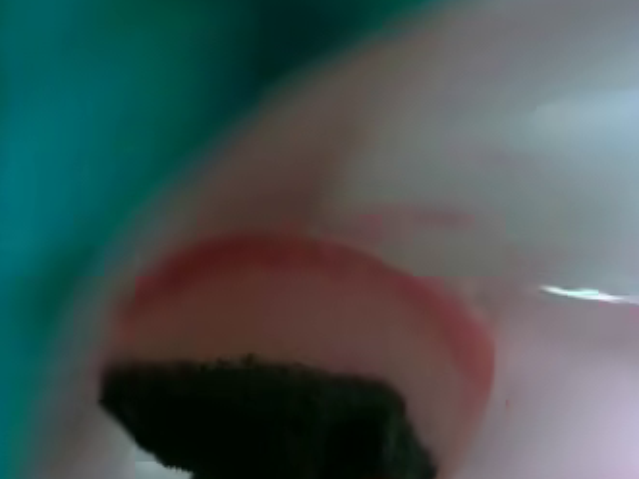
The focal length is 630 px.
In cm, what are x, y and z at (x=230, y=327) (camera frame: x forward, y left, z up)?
(9.9, 1.4, -1.4)

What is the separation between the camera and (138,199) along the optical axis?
100 mm

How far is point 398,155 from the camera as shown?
96 millimetres

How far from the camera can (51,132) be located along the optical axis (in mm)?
98

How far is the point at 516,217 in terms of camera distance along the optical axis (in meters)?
0.098

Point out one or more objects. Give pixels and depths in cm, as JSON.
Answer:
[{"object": "pink-red sponge", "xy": [298, 300], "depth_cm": 9.9}]

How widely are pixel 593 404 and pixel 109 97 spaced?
0.092 metres

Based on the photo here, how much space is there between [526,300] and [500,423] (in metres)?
0.022

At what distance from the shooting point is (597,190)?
0.096 metres

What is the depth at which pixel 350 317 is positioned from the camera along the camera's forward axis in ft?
0.328

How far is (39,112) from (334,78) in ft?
0.155

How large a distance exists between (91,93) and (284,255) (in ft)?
0.131

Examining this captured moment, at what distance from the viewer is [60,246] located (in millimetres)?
102

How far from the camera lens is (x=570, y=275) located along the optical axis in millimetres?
101

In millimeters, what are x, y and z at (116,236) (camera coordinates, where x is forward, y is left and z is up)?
(101, 34, 0)
